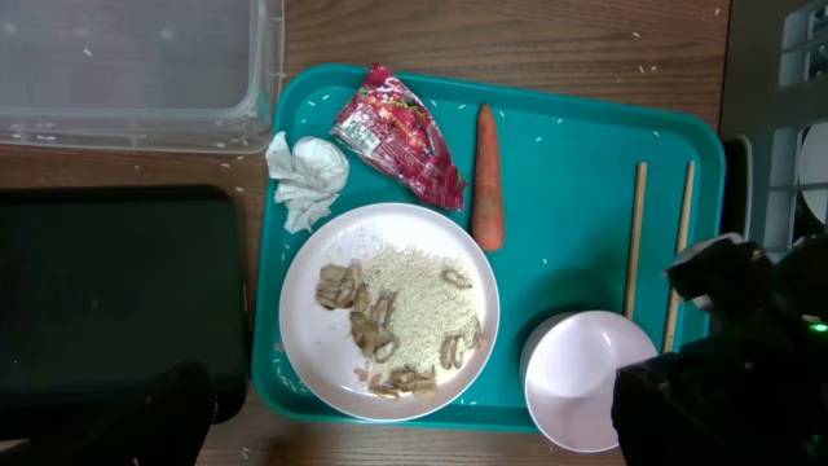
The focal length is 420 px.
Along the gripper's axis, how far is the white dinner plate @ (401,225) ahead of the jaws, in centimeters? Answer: 25.9 centimeters
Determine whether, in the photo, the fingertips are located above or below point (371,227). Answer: below
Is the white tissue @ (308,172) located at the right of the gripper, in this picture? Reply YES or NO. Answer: NO
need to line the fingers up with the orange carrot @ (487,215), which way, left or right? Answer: right
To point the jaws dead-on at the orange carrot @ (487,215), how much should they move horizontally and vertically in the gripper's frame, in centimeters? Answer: 6.1 centimeters right / 7.0 centimeters down
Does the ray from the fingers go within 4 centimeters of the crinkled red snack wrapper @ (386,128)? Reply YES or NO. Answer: YES
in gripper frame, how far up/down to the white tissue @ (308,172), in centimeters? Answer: 3.0 centimeters down
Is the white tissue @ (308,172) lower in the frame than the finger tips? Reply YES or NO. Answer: NO
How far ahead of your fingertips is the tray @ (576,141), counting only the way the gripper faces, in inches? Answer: 12.5 inches
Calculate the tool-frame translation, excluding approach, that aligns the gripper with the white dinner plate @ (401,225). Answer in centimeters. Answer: 1.2 centimeters left / 8.1 centimeters down
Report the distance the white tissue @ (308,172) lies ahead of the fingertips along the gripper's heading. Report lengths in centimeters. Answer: 24.8 centimeters
